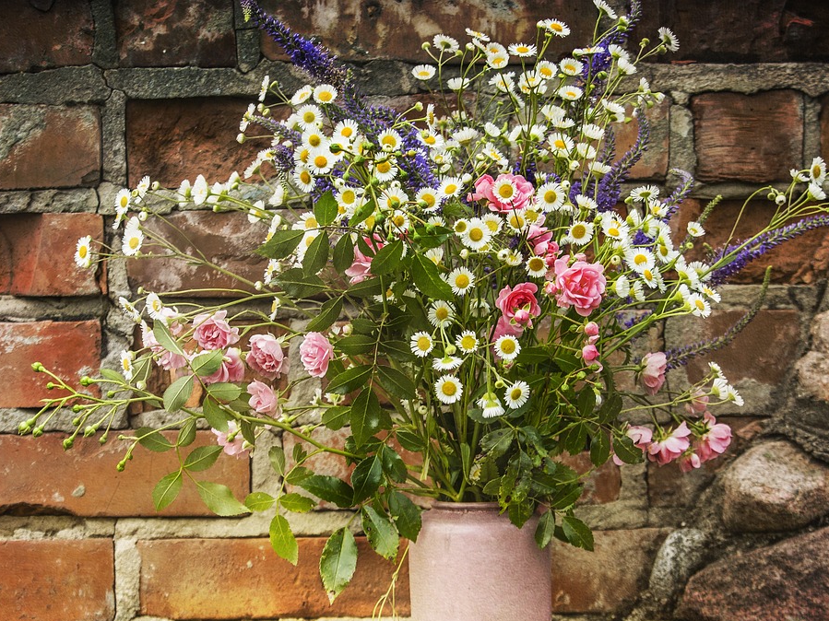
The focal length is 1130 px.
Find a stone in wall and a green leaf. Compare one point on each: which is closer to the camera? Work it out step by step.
Stone in wall: pixel (790, 588), depth ≈ 79.2 cm
Green leaf: pixel (337, 562), depth ≈ 69.6 cm
Depths: 69.6 < 79.2
Answer: green leaf
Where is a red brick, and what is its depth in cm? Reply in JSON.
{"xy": [49, 477], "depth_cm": 83.6}
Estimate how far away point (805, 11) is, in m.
0.850
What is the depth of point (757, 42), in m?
0.849
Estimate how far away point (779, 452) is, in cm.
82.3
